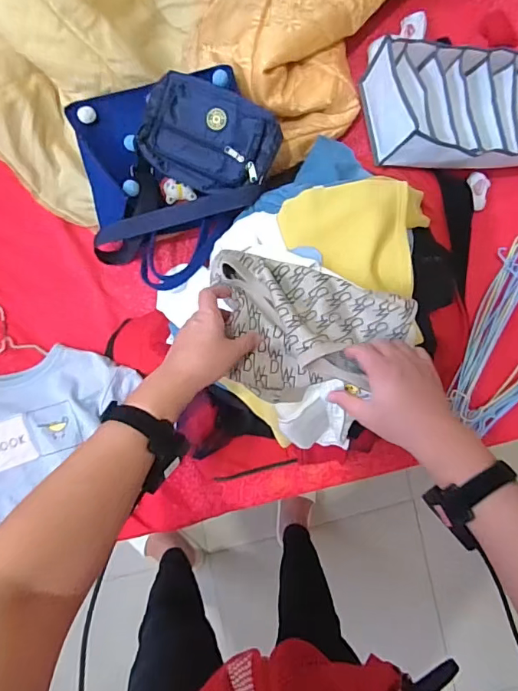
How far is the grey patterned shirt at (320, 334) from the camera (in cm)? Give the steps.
Opposite edges: (226, 323), (417, 325)
True span ≈ 25.2 cm
Apparent span = √((417 − 226)² + (325 − 323)²) = 191 px
Focal length ≈ 470 px
Depth = focal length × true span / apparent span = 470 × 25.2 / 191 = 62.0 cm
